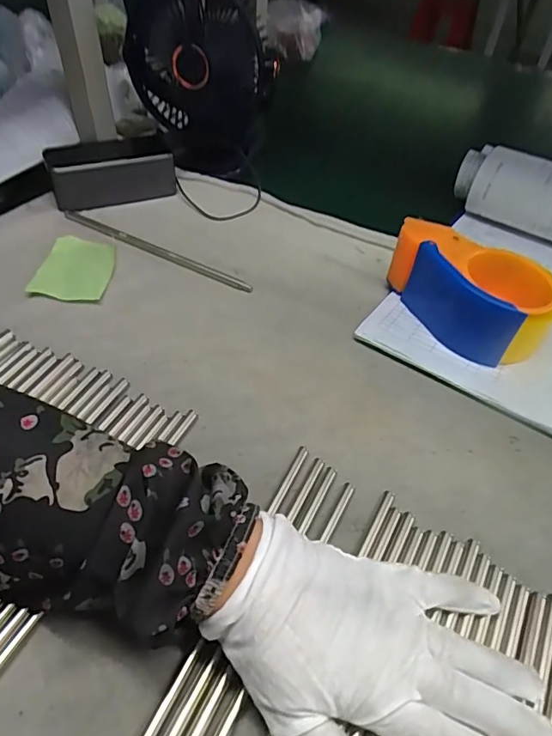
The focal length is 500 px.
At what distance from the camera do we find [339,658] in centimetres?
22.1

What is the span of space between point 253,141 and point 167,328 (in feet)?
1.24

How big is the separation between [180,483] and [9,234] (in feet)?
1.27

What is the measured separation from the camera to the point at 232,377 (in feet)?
1.30

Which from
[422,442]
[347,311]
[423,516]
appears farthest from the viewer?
[347,311]

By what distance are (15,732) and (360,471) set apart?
0.767ft

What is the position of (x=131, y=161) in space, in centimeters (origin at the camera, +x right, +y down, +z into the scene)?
(-16.1, -22.9, 56.5)

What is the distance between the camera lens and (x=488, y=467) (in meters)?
0.35

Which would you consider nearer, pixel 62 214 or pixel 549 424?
pixel 549 424

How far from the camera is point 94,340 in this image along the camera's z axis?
0.42 m

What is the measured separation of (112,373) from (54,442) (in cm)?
16.7

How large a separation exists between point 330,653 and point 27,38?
2.956ft

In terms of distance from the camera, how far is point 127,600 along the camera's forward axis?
0.21 meters

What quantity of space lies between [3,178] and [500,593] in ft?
1.93

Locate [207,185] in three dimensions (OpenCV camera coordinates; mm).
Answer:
(-85, -223, 624)

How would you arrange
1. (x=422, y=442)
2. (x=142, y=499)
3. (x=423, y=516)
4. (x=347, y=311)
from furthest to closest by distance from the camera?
1. (x=347, y=311)
2. (x=422, y=442)
3. (x=423, y=516)
4. (x=142, y=499)

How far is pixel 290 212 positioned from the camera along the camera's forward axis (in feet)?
1.94

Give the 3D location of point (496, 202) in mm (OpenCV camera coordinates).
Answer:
(243, -182, 562)

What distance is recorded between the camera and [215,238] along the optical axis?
553mm

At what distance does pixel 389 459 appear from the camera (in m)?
0.35

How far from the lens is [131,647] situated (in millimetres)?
258

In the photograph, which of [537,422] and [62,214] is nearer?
[537,422]

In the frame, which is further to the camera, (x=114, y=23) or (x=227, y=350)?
(x=114, y=23)
